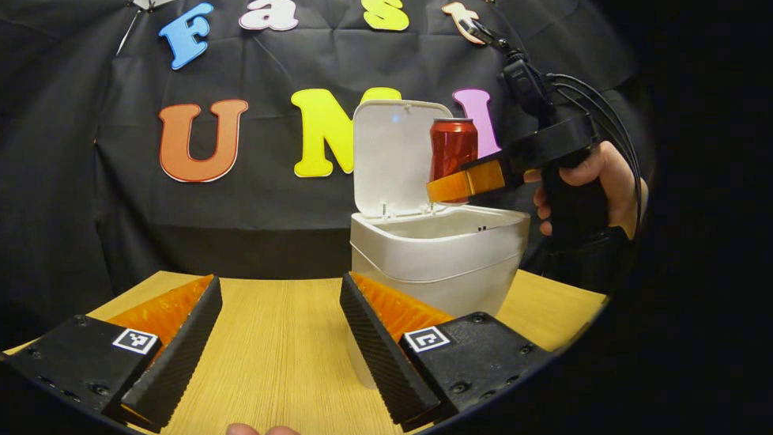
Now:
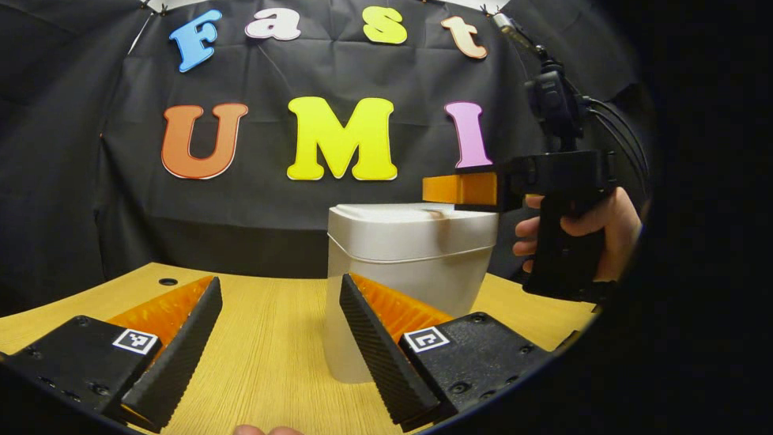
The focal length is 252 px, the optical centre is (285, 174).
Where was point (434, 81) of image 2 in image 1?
[440, 68]
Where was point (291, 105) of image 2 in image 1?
[294, 99]
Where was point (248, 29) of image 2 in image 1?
[242, 21]
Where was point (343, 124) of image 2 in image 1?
[350, 116]
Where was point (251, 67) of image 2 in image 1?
[249, 61]
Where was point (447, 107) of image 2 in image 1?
[455, 94]
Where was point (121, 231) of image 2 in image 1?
[125, 241]
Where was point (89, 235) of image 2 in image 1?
[92, 247]
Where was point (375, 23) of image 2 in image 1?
[375, 10]
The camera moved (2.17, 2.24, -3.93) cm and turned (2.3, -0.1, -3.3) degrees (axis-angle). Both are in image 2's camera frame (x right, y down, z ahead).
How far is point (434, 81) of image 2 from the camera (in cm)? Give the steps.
Same point in image 1: (440, 68)
Lens distortion: too large to triangulate
Depth by eye ≈ 71.4 cm
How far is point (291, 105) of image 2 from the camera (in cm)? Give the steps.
Same point in image 1: (294, 99)
Lens distortion: too large to triangulate
Depth by eye ≈ 75.0 cm
